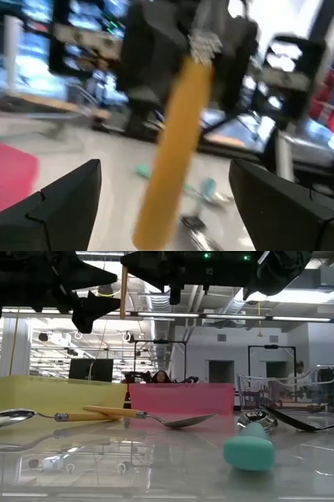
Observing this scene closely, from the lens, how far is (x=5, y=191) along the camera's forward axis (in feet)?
0.91

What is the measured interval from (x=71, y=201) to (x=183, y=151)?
5.1 cm

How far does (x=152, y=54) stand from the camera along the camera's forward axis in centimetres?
14.9

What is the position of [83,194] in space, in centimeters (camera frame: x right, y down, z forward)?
(-2.7, 2.2, 7.9)

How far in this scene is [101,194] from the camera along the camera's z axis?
404 mm

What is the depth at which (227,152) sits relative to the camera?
0.69m

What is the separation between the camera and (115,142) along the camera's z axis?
602 millimetres

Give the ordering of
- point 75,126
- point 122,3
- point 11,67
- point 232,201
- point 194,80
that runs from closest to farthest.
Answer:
1. point 194,80
2. point 122,3
3. point 232,201
4. point 75,126
5. point 11,67

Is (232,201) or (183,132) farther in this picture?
(232,201)

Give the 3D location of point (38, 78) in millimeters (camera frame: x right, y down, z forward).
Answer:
(-1802, -659, 3387)

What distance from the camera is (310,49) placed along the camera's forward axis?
188 millimetres

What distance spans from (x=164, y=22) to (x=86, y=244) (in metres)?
0.12

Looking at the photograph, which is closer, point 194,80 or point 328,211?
point 328,211

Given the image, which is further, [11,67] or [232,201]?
[11,67]

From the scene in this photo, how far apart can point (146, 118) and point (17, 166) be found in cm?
38.9

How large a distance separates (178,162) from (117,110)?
26.46 inches

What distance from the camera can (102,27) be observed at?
166 mm

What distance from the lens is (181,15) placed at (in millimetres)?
146

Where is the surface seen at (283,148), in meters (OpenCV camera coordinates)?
(0.288, 0.056, 0.656)

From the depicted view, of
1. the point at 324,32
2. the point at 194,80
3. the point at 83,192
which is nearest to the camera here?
the point at 83,192

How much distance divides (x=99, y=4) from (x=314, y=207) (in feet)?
0.54

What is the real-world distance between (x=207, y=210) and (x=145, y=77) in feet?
1.14

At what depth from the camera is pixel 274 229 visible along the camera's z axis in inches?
3.15
